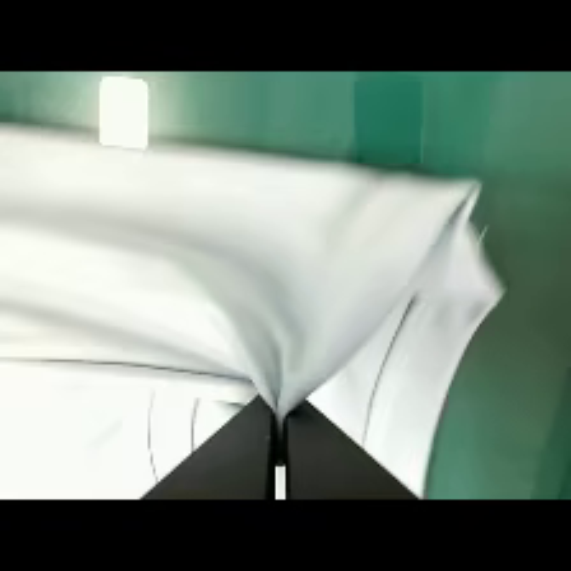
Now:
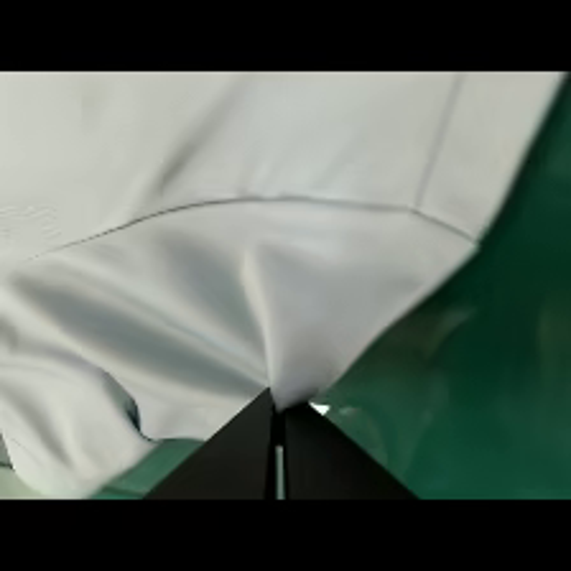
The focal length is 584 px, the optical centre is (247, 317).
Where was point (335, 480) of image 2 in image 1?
on the gripper
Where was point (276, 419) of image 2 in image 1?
on the gripper
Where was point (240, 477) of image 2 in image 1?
on the gripper
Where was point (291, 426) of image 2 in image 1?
on the gripper
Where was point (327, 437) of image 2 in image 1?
on the gripper
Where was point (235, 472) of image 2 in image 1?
on the gripper
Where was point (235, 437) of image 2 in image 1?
on the gripper
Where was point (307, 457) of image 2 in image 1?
on the gripper
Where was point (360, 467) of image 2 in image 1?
on the gripper
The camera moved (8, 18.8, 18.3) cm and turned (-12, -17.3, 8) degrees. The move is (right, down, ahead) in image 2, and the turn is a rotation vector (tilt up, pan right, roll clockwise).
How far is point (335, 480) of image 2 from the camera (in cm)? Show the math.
In image 1: it moves with the camera, so can't triangulate
Depth ≈ 11.1 cm
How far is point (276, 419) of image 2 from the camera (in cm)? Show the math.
In image 1: it moves with the camera, so can't triangulate
Depth ≈ 14.5 cm
